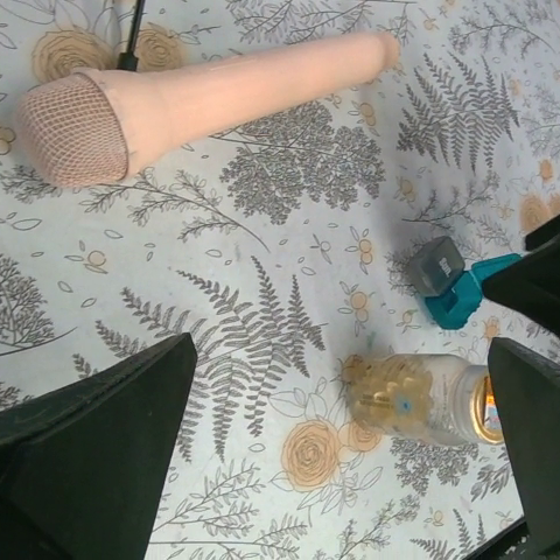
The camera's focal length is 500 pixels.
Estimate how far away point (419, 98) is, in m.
0.377
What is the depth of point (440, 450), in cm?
35.4
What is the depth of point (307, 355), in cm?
30.0
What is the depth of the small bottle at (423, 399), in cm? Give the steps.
True size ≈ 4.6 cm
Opposite edges: (423, 355), (423, 441)
Apparent size = 441 - 355 = 86 px
Distance = focal length × true size / apparent size = 500 × 4.6 / 86 = 26.7 cm
